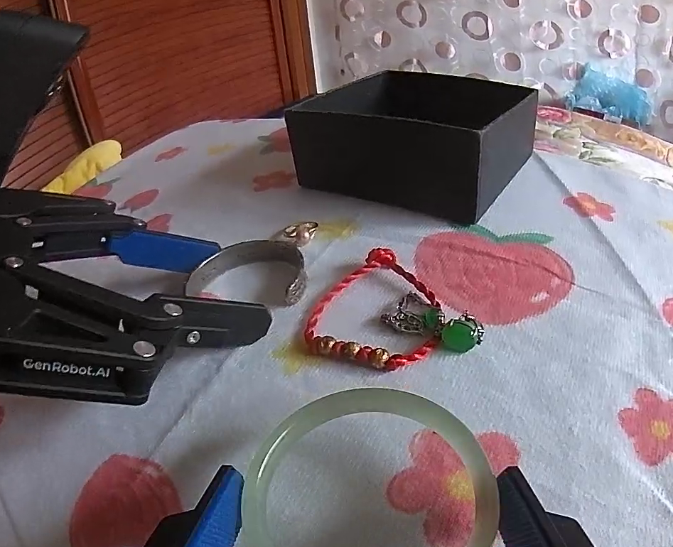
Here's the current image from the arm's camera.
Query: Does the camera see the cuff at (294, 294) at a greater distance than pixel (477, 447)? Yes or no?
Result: yes
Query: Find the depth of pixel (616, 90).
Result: approximately 1506 mm
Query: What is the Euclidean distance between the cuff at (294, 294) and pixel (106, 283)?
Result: approximately 127 mm
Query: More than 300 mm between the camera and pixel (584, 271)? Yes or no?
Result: no
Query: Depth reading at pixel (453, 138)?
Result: approximately 206 mm
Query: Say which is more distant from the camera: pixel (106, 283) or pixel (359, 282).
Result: pixel (106, 283)
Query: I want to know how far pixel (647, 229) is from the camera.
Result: approximately 218 mm
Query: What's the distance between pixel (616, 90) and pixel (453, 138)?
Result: approximately 1887 mm
